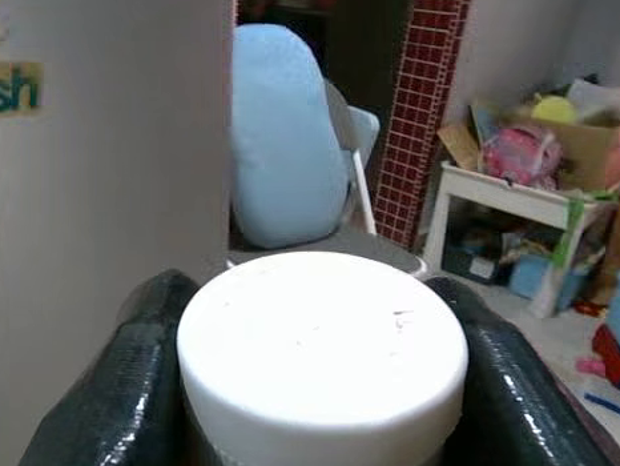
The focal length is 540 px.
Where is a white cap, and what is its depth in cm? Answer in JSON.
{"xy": [322, 361], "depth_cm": 6.2}
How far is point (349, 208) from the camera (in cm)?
128.4
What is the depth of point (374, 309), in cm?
7.1
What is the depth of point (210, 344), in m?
0.065
